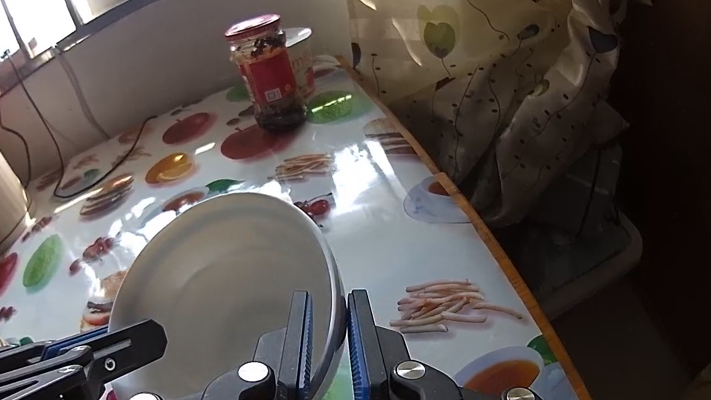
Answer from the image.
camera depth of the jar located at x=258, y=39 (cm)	35.0
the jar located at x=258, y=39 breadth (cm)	5.6
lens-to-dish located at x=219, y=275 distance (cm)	15.9
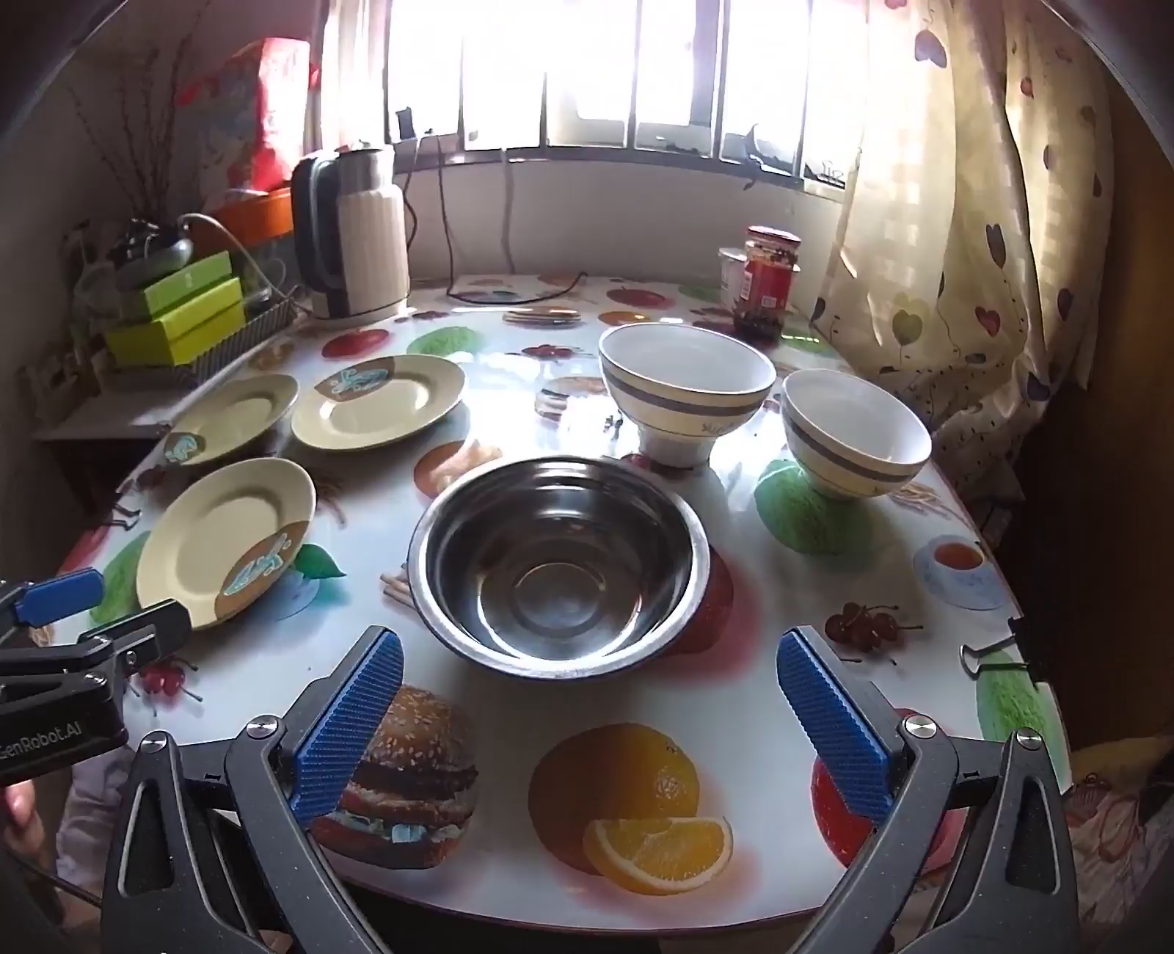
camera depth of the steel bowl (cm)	22.6
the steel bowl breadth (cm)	12.6
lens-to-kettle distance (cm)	39.9
